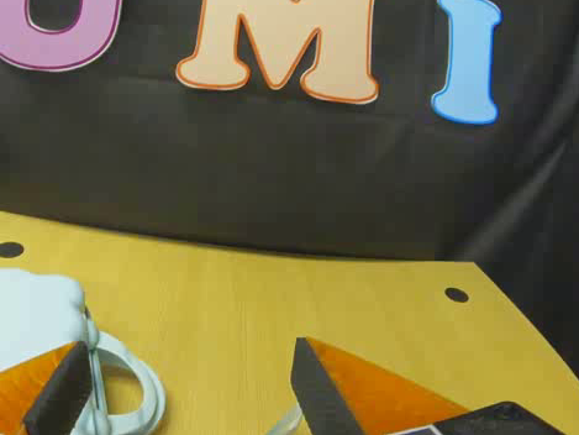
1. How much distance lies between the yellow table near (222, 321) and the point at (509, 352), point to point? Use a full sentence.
Going straight from the yellow table near (222, 321) to the point at (509, 352) covers 47.6 centimeters.
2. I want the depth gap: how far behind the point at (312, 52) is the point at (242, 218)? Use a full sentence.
The range offset of the point at (242, 218) beyond the point at (312, 52) is 12.9 centimeters.
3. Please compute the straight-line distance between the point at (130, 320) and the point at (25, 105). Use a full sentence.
Going straight from the point at (130, 320) to the point at (25, 105) covers 41.9 centimeters.
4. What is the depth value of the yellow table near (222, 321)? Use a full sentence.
In this image, the depth of the yellow table near (222, 321) is roughly 51.1 centimeters.
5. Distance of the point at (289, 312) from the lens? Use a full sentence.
The point at (289, 312) sits 56.3 centimeters from the camera.
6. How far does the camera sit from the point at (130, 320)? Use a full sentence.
From the viewpoint of this photo, the point at (130, 320) is 46.8 centimeters away.
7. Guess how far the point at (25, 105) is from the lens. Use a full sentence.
In camera coordinates, the point at (25, 105) has a depth of 50.2 centimeters.
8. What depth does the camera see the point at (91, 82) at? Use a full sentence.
From where the picture was taken, the point at (91, 82) is about 50.4 centimeters away.
